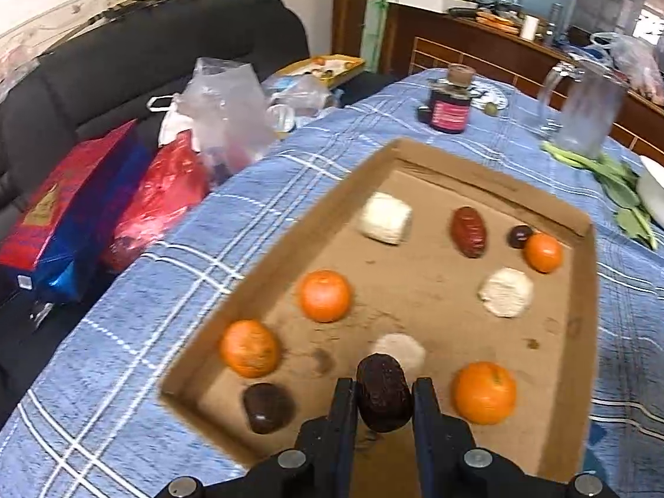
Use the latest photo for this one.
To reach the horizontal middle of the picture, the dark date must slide left.
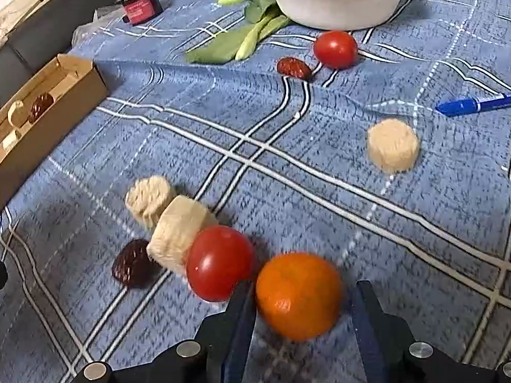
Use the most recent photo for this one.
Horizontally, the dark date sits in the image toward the left.
